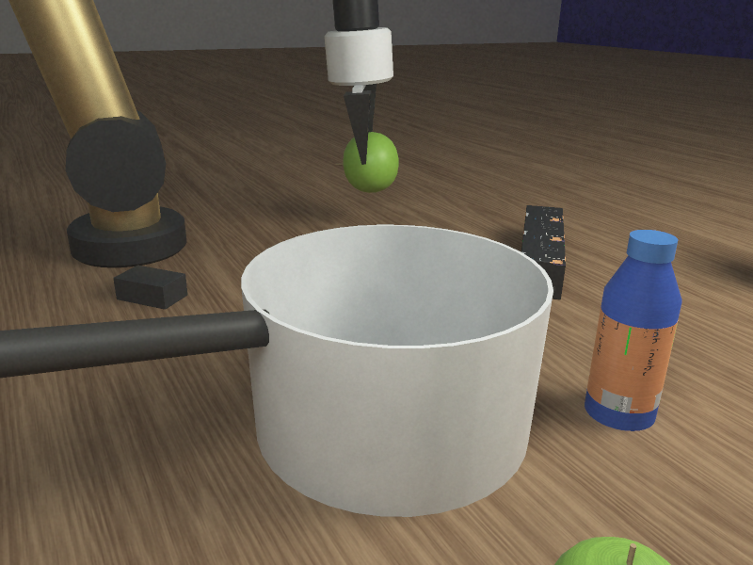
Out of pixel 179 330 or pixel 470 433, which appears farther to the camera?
pixel 470 433

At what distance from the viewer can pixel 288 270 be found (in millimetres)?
487

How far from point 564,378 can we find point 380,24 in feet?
12.99

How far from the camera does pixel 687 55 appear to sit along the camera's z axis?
3826 millimetres

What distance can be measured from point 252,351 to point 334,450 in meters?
0.08

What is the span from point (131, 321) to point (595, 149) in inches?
47.54

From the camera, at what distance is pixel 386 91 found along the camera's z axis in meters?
2.12

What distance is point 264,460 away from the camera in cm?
42.9

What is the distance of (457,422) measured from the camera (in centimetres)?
36.3

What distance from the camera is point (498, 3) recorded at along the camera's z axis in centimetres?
446.8

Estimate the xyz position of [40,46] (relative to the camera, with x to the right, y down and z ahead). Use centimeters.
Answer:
(-33.5, -23.5, 64.9)

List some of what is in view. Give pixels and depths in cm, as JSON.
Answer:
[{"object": "block", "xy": [151, 286], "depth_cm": 62.8}, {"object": "box", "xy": [546, 243], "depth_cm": 70.3}]

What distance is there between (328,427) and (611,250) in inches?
21.76

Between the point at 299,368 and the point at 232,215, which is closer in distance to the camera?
the point at 299,368

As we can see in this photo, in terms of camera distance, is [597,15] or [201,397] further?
[597,15]

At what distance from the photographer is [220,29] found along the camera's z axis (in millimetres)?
3649

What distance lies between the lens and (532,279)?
17.70 inches

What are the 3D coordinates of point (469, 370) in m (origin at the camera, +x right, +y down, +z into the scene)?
(0.050, 0.047, 0.350)
